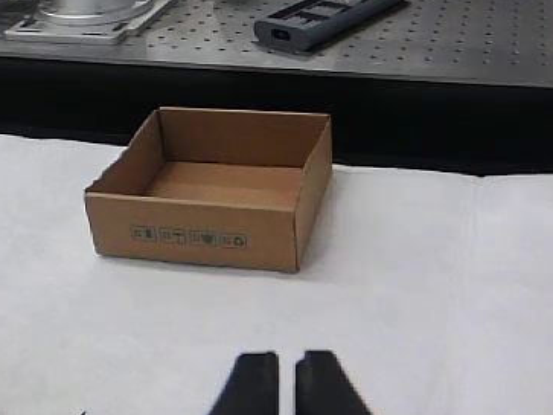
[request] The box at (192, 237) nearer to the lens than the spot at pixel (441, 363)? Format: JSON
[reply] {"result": false}
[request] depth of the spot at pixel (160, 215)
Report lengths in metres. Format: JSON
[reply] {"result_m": 0.509}
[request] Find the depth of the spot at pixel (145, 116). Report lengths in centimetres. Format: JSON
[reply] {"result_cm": 73.7}
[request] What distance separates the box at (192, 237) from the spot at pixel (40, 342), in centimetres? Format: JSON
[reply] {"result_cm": 11.8}
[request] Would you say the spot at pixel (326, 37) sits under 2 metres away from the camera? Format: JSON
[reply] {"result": true}
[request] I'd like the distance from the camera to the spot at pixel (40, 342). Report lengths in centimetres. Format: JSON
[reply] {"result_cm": 46.6}
